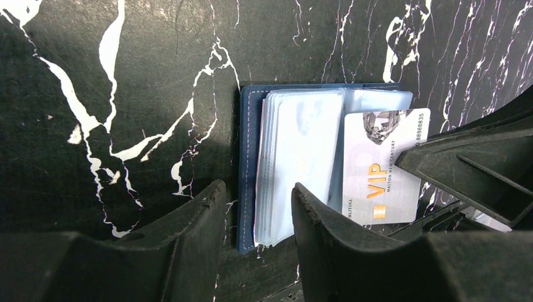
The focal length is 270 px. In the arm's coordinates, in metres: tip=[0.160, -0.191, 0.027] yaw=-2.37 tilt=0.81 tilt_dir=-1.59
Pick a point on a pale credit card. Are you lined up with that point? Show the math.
Pale credit card: pixel (385, 132)
Where the gripper would land if lowered vertically: (251, 182)
Offset right in the picture ≈ 0.085 m
Offset up in the picture ≈ 0.022 m
Picture right, in the arm's axes = (cos(yaw), sin(yaw)) = (cos(-2.37), sin(-2.37)) = (-0.717, -0.697)
Picture up, in the arm's axes = (-sin(yaw), cos(yaw)) = (0.697, -0.717)
Move = offset right × picture right + offset up × picture up = 0.085 × (-0.717, -0.697) + 0.022 × (0.697, -0.717) = (-0.046, -0.075) m
Target = tip + move = (0.160, -0.191) + (-0.046, -0.075) = (0.114, -0.266) m
Length of the move = √((-0.046)² + (-0.075)²) = 0.088 m
Lined up (within 0.02 m)? 0.088 ≥ 0.02, so no
